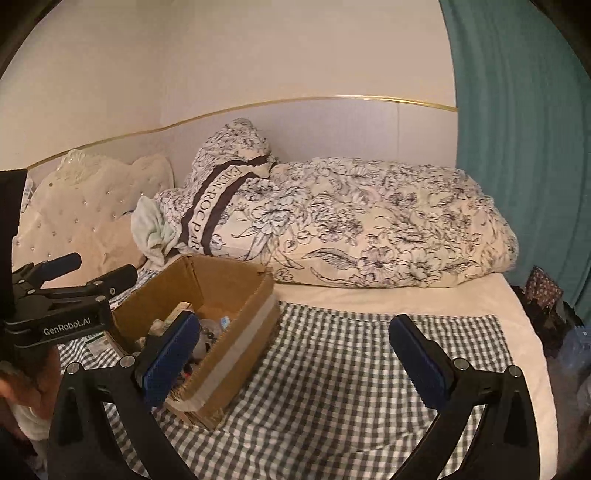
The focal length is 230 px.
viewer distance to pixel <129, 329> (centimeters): 33
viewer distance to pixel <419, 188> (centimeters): 66
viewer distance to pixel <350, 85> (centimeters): 94
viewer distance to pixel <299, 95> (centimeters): 106
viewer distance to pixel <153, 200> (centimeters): 77
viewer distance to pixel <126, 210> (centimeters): 121
